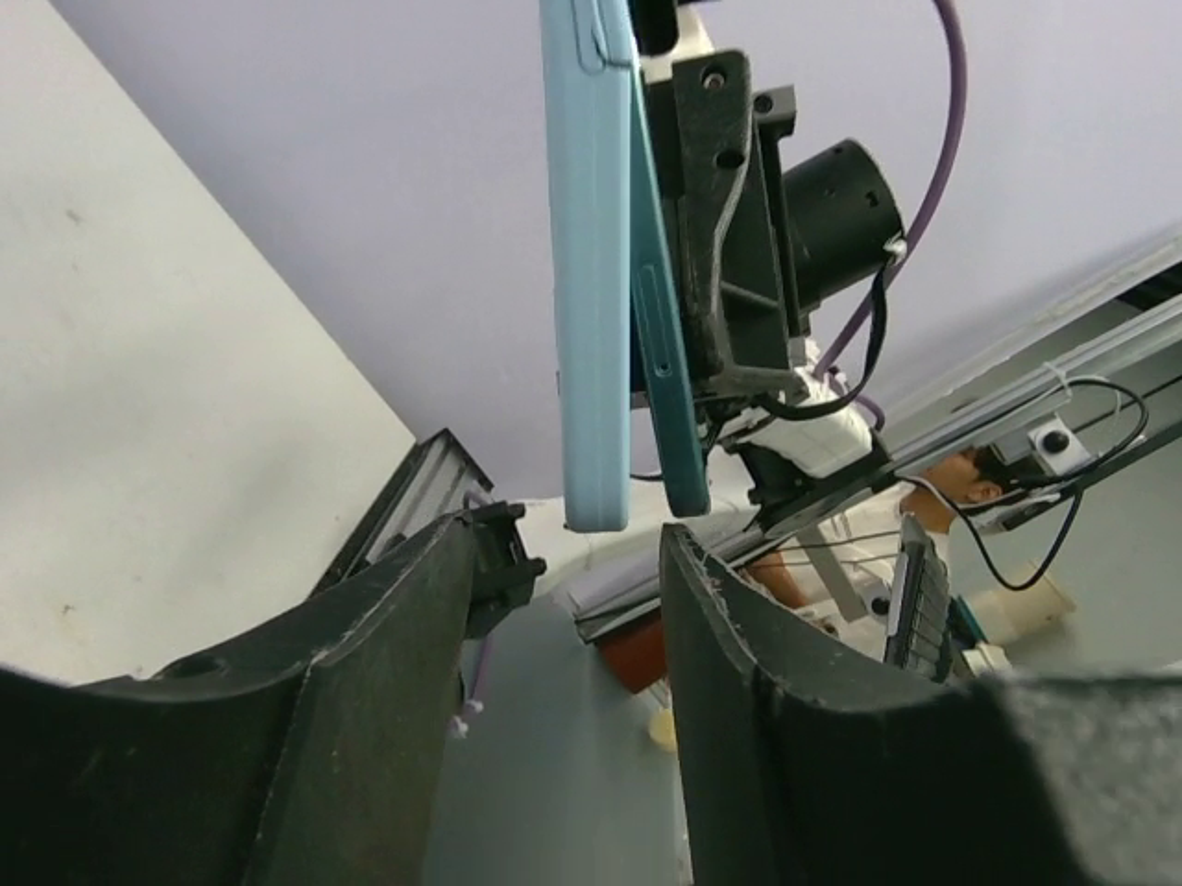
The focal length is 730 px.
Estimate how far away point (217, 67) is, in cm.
68.8
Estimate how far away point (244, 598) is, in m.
0.491
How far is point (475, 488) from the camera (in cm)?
85.3
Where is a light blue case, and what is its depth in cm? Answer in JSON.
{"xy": [588, 50], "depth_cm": 10.7}
